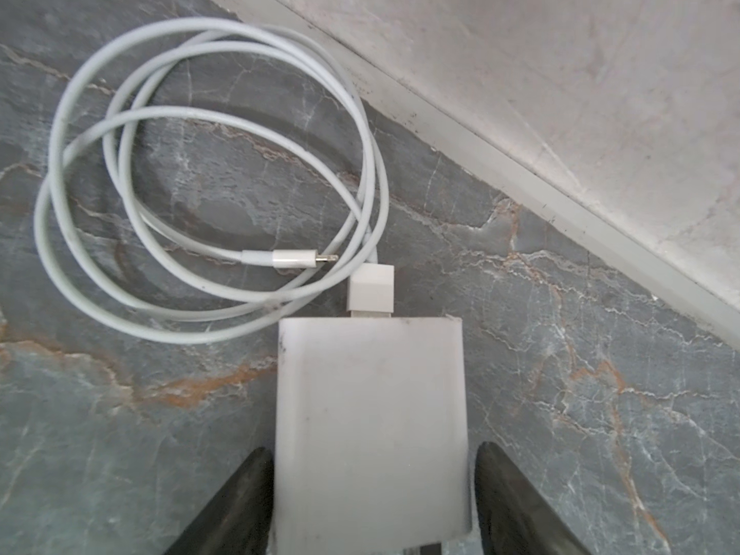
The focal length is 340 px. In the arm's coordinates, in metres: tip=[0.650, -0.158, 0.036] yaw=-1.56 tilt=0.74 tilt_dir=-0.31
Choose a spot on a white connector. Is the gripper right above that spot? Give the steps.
White connector: at (372, 280)
Going straight down, the gripper lands at: (374, 470)
Error right in the picture ≈ 0.000 m
Error up in the picture ≈ 0.049 m
Picture right, in the arm's axes = (cos(yaw), sin(yaw)) = (cos(-1.56), sin(-1.56)) = (0.011, -1.000)
Picture up, in the arm's axes = (-sin(yaw), cos(yaw)) = (1.000, 0.011)
Move = error right × picture right + error up × picture up = 0.000 × (0.011, -1.000) + 0.049 × (1.000, 0.011) = (0.049, 0.001) m
Target = tip + move = (0.650, -0.158) + (0.049, 0.001) = (0.699, -0.157) m
Distance to move = √(0.049² + 0.001²) = 0.049 m
Lined up (within 0.02 m)? 0.049 ≥ 0.02, so no
